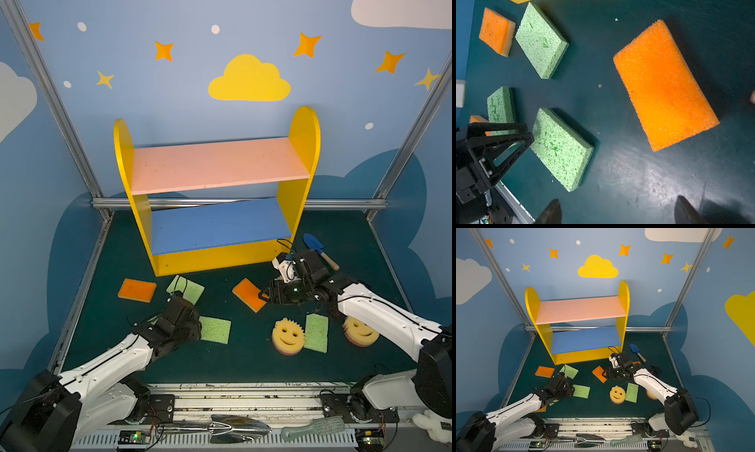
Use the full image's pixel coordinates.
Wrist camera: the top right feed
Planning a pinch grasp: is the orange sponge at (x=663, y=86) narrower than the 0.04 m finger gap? no
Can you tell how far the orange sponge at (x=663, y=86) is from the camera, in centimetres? 18.4
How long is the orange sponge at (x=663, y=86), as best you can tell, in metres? 0.114
